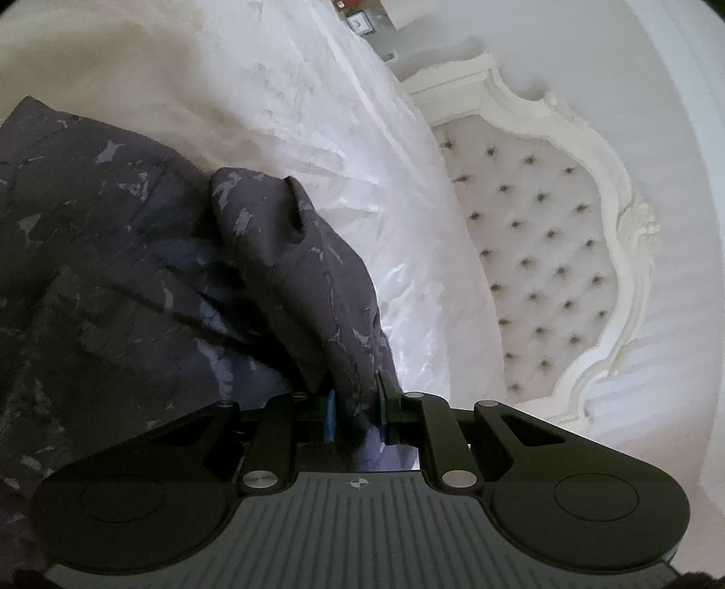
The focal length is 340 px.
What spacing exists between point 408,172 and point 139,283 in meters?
0.790

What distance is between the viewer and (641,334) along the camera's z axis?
112.7cm

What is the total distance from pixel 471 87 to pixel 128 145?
1.441m

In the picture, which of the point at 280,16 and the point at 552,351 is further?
the point at 552,351

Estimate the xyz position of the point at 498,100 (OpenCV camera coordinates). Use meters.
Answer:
(0.584, -0.836, 1.133)

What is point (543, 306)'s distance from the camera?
4.121 ft

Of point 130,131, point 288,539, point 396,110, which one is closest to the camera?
point 288,539

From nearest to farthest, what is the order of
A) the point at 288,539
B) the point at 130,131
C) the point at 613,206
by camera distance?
1. the point at 288,539
2. the point at 130,131
3. the point at 613,206

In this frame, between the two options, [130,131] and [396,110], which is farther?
[396,110]

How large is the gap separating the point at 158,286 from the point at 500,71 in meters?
1.560

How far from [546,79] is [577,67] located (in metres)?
0.184

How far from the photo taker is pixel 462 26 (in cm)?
111.3

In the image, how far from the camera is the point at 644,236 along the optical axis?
1015mm

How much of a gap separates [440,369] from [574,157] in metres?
1.091

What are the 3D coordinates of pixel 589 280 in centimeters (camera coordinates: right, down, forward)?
(95.3, -9.6, 115.7)

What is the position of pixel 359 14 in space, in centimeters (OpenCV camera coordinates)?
(1.2, -120.0, 103.3)

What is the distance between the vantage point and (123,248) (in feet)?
0.432

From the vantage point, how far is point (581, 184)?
108.9 centimetres

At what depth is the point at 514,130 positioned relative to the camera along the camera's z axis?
1.143 m

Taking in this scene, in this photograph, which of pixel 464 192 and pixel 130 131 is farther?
pixel 464 192

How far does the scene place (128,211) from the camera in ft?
0.437

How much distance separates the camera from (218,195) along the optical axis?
0.167 meters

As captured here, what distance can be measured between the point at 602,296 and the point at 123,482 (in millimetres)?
1533
